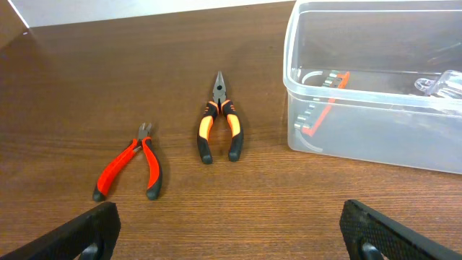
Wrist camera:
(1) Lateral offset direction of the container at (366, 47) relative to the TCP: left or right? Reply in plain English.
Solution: The container at (366, 47) is positioned to the gripper's right.
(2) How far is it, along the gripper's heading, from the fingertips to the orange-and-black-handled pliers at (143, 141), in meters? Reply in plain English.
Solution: The along-axis distance from the fingertips to the orange-and-black-handled pliers at (143, 141) works out to 0.176 meters.
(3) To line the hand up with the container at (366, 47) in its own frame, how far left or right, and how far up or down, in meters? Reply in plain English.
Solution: The alignment correction needed for the container at (366, 47) in the gripper frame is 0.183 meters right and 0.035 meters up.
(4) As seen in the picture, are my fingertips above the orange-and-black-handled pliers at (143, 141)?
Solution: No.
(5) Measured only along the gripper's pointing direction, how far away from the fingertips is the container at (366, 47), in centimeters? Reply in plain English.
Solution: The approach depth from the fingertips to the container at (366, 47) is about 26.4 centimeters.
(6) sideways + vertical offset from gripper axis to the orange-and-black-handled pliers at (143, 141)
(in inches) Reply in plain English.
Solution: To line the gripper up with the orange-and-black-handled pliers at (143, 141) in its own frame, it should move 4.2 inches left and 2.5 inches down.
